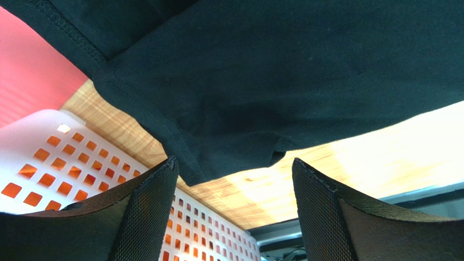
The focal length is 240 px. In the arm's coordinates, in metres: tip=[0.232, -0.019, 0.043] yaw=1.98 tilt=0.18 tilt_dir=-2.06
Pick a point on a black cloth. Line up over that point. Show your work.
Black cloth: at (260, 78)
Going straight down, the gripper lands at: (237, 141)
Error right in the image ≈ 0.012 m
Error up in the image ≈ 0.049 m
Image right, in the arm's axes = (cos(yaw), sin(yaw)) = (cos(1.98), sin(1.98)) = (-0.398, 0.917)
Image up, in the arm's axes = (-sin(yaw), cos(yaw)) = (-0.917, -0.398)
Move = error right × image right + error up × image up = 0.012 × (-0.398, 0.917) + 0.049 × (-0.917, -0.398) = (-0.050, -0.008) m
Goal = tip + move = (0.232, -0.019) + (-0.050, -0.008) = (0.182, -0.027) m
Distance to move = √((-0.050)² + (-0.008)²) = 0.051 m
Lined up to begin with (within 0.02 m)? 0.051 ≥ 0.02, so no
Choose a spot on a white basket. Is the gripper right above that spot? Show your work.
White basket: at (62, 165)
Going straight down, the gripper lands at: (237, 141)
Error right in the image ≈ -0.108 m
Error up in the image ≈ -0.001 m
Image right, in the arm's axes = (cos(yaw), sin(yaw)) = (cos(1.98), sin(1.98)) = (-0.398, 0.917)
Image up, in the arm's axes = (-sin(yaw), cos(yaw)) = (-0.917, -0.398)
Move = error right × image right + error up × image up = -0.108 × (-0.398, 0.917) + (-0.001) × (-0.917, -0.398) = (0.044, -0.099) m
Goal = tip + move = (0.232, -0.019) + (0.044, -0.099) = (0.276, -0.118) m
Distance to move = √(0.044² + (-0.099)²) = 0.108 m
Lined up (within 0.02 m)? 0.108 ≥ 0.02, so no
